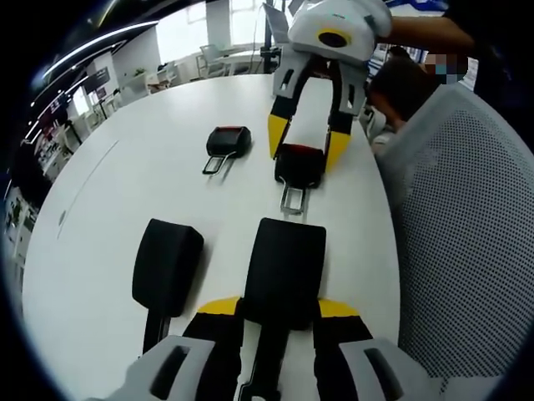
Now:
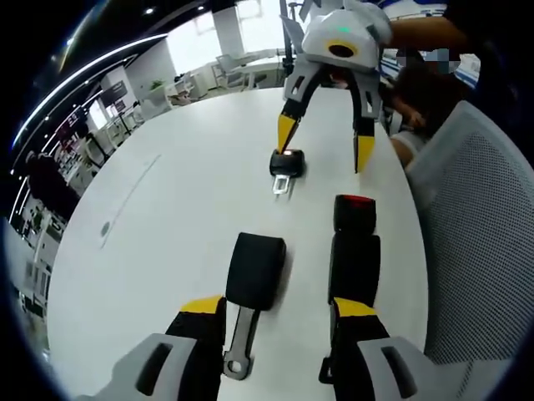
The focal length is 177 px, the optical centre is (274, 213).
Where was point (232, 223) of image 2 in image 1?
[158, 209]
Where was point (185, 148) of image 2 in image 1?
[140, 132]
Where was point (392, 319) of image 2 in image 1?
hidden
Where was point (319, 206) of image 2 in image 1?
[255, 192]
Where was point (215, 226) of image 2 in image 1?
[143, 213]
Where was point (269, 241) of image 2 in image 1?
[179, 229]
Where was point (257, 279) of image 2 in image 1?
[160, 275]
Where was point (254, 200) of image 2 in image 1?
[186, 183]
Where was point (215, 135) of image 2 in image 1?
[170, 119]
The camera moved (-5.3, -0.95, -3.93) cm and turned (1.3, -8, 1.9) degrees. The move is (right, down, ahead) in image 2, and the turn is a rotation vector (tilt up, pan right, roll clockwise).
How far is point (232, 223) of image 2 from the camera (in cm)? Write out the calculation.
Match in image 1: (158, 209)
Lens distortion: too large to triangulate
Depth by eye ≈ 23.1 cm
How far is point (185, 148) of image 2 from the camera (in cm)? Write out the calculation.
Match in image 1: (140, 132)
Lens distortion: too large to triangulate
Depth by eye ≈ 37.5 cm
